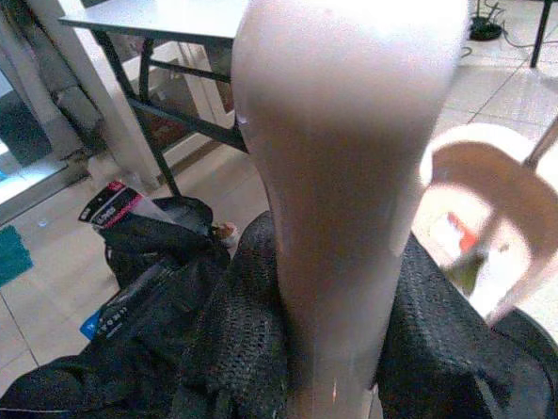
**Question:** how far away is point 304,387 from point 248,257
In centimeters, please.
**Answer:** roughly 2.7cm

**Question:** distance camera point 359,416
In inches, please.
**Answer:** roughly 3.8in

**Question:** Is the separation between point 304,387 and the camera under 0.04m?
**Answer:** no

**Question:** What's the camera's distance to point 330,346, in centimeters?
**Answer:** roughly 6.2cm

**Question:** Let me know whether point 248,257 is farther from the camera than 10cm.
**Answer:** no

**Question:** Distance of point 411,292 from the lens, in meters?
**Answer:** roughly 0.066m

